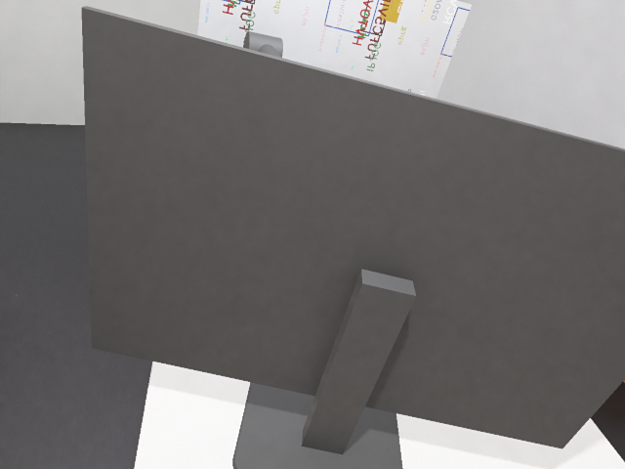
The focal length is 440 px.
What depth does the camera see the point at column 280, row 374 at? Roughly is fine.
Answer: It's 536mm away.
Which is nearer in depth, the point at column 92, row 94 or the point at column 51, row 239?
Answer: That would be the point at column 92, row 94.
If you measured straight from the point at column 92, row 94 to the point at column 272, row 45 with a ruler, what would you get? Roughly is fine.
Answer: Estimated: 594mm.
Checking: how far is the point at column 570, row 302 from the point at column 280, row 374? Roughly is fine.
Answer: Looks like 334mm.
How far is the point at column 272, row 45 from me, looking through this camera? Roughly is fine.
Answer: Approximately 895mm.
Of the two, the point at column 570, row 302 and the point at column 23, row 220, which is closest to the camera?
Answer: Closer: the point at column 570, row 302
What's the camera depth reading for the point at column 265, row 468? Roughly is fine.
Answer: About 526mm.
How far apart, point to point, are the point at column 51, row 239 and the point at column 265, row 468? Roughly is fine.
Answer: They're about 2019mm apart.
